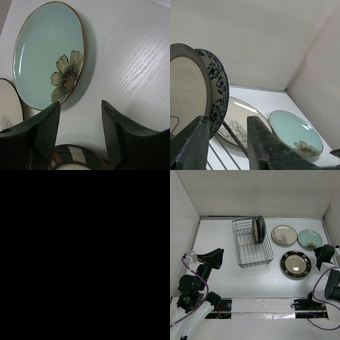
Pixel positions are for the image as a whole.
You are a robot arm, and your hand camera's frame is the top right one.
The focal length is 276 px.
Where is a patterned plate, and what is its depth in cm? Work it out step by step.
Position in the image: (219, 81)
Edge pixels: (209, 51), (221, 123)
Span in the image = √((221 − 209)² + (123 − 51)²) = 73 px
Actual span ≈ 14.5 cm
Depth = focal length × actual span / span in the image = 276 × 14.5 / 73 = 54.8 cm
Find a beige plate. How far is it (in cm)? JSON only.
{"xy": [178, 90], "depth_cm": 58.2}
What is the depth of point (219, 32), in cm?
85.4
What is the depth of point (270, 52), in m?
1.010
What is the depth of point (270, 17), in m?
0.908
